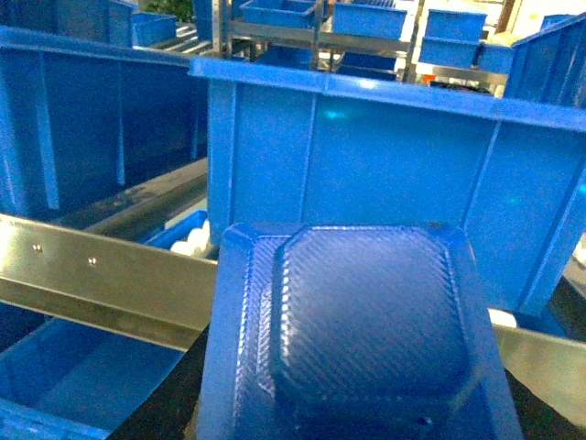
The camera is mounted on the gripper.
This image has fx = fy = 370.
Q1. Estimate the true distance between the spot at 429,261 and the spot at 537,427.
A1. about 3.4 cm

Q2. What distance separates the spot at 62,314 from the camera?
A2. about 35.5 cm

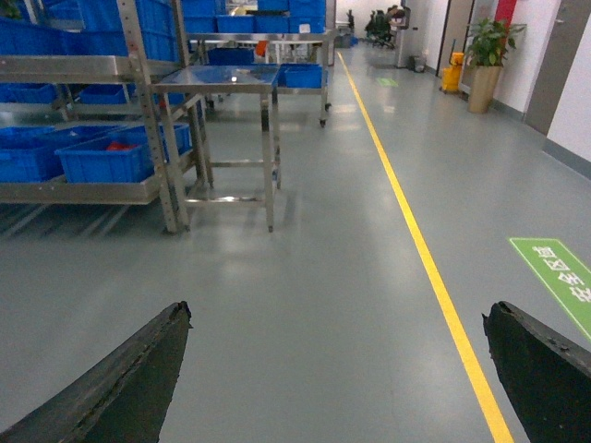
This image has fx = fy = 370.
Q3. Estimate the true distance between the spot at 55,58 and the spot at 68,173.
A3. about 51.4 cm

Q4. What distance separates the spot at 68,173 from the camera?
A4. about 174.1 cm

